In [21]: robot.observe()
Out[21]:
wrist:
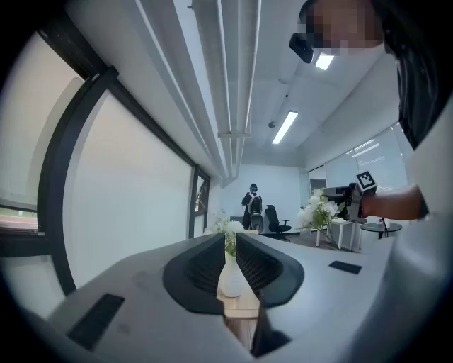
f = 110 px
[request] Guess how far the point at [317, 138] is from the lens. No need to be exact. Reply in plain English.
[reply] From the viewpoint of this photo, the point at [317, 138] is 2.6 meters away.
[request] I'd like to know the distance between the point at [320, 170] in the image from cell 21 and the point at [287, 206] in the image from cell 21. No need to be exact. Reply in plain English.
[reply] The actual distance between the point at [320, 170] in the image from cell 21 and the point at [287, 206] in the image from cell 21 is close to 1.6 meters.
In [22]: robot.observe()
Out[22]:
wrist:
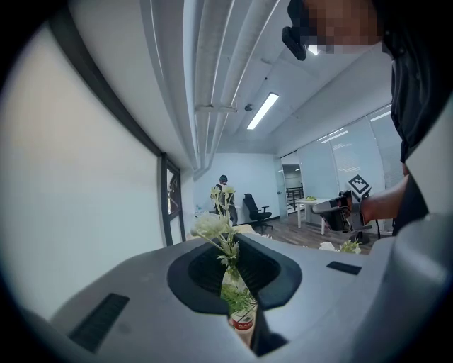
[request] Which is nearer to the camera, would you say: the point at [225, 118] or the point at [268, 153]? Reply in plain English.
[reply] Of the point at [225, 118] and the point at [268, 153], nearest the camera position is the point at [225, 118].
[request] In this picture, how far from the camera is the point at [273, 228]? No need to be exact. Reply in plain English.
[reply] The distance from the camera to the point at [273, 228] is 2.8 meters.
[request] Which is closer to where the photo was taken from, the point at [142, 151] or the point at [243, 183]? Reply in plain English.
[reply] In this photo, of the point at [142, 151] and the point at [243, 183], the one closer to the camera is the point at [142, 151].
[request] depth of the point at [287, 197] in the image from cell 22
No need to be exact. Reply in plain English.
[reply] The z-distance from the camera to the point at [287, 197] in the image from cell 22 is 3.4 meters.
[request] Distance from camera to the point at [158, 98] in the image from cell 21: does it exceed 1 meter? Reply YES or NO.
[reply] NO
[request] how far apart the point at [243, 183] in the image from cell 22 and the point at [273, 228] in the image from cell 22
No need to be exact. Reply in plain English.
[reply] Straight-line distance, the point at [243, 183] in the image from cell 22 to the point at [273, 228] in the image from cell 22: 1.6 meters.
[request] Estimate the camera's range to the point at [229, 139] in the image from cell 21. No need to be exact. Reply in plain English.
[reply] The range from the camera to the point at [229, 139] in the image from cell 21 is 1.4 meters.
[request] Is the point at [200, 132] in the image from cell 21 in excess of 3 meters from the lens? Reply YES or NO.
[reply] NO
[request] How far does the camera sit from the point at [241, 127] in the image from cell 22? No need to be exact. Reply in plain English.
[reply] Relative to the camera, the point at [241, 127] in the image from cell 22 sits at a depth of 3.1 meters.
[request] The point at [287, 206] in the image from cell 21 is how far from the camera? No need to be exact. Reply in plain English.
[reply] The estimated depth of the point at [287, 206] in the image from cell 21 from the camera is 3.2 meters.
